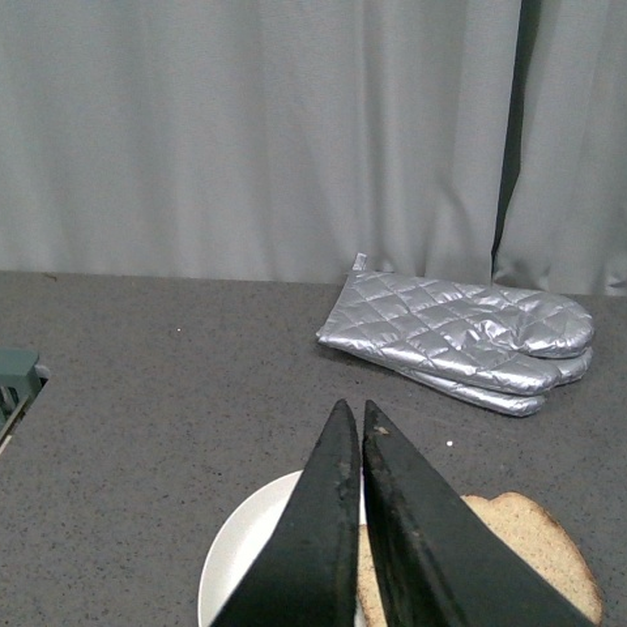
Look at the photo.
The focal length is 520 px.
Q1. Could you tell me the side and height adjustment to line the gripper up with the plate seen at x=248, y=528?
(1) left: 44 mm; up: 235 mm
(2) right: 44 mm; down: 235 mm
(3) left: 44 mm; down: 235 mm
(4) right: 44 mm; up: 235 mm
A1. 3

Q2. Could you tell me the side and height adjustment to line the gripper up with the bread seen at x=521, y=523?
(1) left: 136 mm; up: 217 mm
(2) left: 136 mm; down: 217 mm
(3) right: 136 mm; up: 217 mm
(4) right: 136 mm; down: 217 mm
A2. 4

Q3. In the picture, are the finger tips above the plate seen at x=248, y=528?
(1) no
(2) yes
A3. 2

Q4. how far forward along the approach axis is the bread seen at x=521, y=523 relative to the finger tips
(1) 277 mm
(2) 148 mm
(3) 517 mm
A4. 2

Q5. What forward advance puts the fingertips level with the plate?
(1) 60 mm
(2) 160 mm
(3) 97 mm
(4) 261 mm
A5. 2

